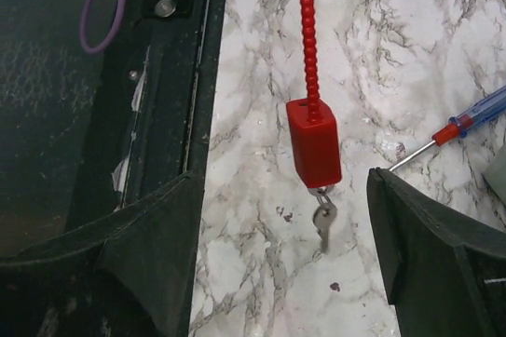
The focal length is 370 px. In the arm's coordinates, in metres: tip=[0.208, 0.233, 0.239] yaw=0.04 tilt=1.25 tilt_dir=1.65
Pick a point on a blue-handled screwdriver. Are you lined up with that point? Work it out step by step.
Blue-handled screwdriver: at (485, 110)
Spot straight below the gripper: (323, 236)
Gap right in the image: about 0.168 m
Gap up in the image: about 0.115 m
Image right, in the arm's axes = (cos(yaw), sin(yaw)) = (cos(0.04), sin(0.04)) = (0.999, 0.040)
Image up, in the arm's axes = (-sin(yaw), cos(yaw)) = (-0.040, 0.999)
Move = gap right * image right + gap up * image up = 0.168 * (0.999, 0.040) + 0.115 * (-0.040, 0.999) = (0.163, 0.122) m
New position = tip + move = (0.208, 0.233) + (0.163, 0.122) = (0.371, 0.355) m
Length of the move = sqrt(0.163^2 + 0.122^2) = 0.204 m
Lined up (within 0.02 m)? 0.204 >= 0.02, so no
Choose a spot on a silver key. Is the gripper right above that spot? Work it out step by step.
Silver key: at (326, 212)
Spot straight below the gripper: (323, 236)
Gap right in the image: about 0.004 m
Gap up in the image: about 0.022 m
Image right, in the arm's axes = (cos(yaw), sin(yaw)) = (cos(0.04), sin(0.04)) = (0.999, 0.040)
Image up, in the arm's axes = (-sin(yaw), cos(yaw)) = (-0.040, 0.999)
Move = gap right * image right + gap up * image up = 0.004 * (0.999, 0.040) + 0.022 * (-0.040, 0.999) = (0.003, 0.022) m
New position = tip + move = (0.208, 0.233) + (0.003, 0.022) = (0.211, 0.255) m
Length of the move = sqrt(0.003^2 + 0.022^2) = 0.022 m
Lined up (within 0.02 m)? 0.022 >= 0.02, so no
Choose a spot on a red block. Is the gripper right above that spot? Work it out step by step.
Red block: at (315, 144)
Spot straight below the gripper: (323, 236)
Gap right in the image: about 0.012 m, ignoring height (the point only appears left of the landing spot because of the viewpoint)
Gap up in the image: about 0.014 m
Image right, in the arm's axes = (cos(yaw), sin(yaw)) = (cos(0.04), sin(0.04)) = (0.999, 0.040)
Image up, in the arm's axes = (-sin(yaw), cos(yaw)) = (-0.040, 0.999)
Move = gap right * image right + gap up * image up = 0.012 * (0.999, 0.040) + 0.014 * (-0.040, 0.999) = (0.011, 0.014) m
New position = tip + move = (0.208, 0.233) + (0.011, 0.014) = (0.219, 0.247) m
Length of the move = sqrt(0.011^2 + 0.014^2) = 0.018 m
Lined up (within 0.02 m)? 0.018 < 0.02, so yes
